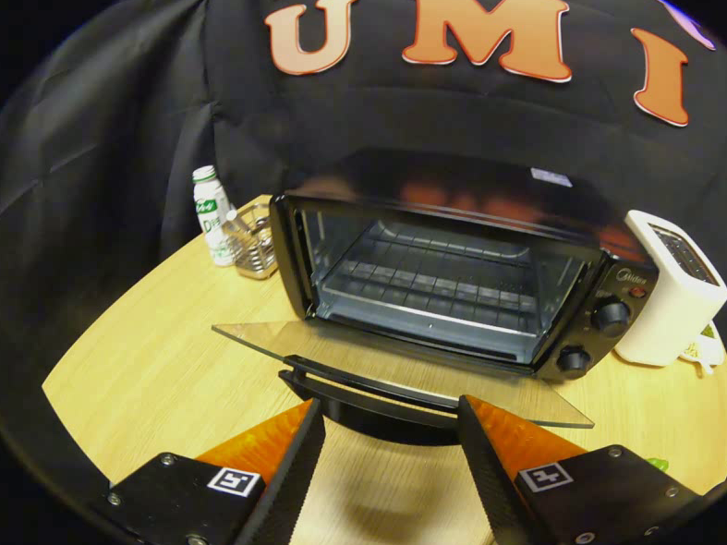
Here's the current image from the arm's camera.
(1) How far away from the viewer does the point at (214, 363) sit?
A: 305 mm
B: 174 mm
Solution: A
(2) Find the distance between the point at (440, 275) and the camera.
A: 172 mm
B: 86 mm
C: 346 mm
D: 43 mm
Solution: C
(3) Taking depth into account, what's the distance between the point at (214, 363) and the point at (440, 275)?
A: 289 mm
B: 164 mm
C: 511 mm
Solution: A
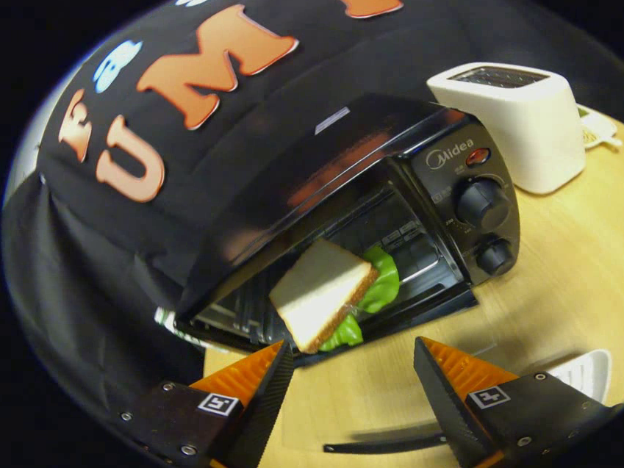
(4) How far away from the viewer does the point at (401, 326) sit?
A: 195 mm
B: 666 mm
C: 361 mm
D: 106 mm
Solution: A
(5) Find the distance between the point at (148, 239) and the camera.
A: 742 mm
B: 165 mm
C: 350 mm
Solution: A
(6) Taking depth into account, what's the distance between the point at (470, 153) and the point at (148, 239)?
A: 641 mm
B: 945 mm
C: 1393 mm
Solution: B
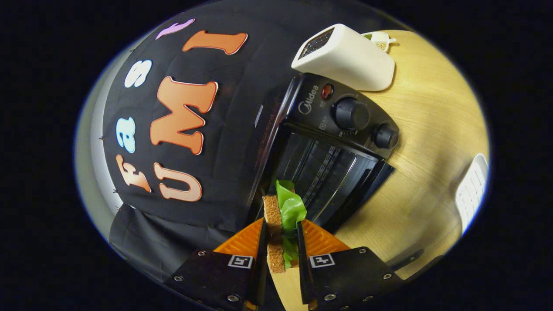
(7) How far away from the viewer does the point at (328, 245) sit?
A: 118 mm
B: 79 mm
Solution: B
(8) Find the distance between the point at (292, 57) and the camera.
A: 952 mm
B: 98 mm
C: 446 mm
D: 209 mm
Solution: C
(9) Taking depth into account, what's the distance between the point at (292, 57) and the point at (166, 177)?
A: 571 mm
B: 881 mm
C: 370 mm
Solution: B
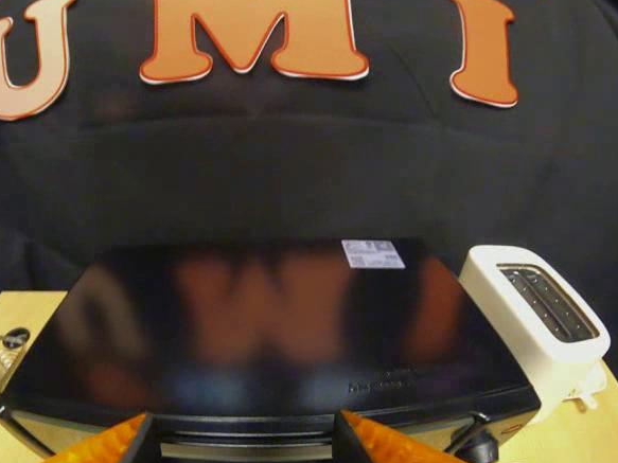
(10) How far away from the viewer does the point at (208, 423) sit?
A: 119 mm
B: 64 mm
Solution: A
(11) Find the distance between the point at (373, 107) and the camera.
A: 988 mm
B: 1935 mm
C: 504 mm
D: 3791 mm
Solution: C
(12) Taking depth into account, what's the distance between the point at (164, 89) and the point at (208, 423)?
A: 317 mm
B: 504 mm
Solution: B
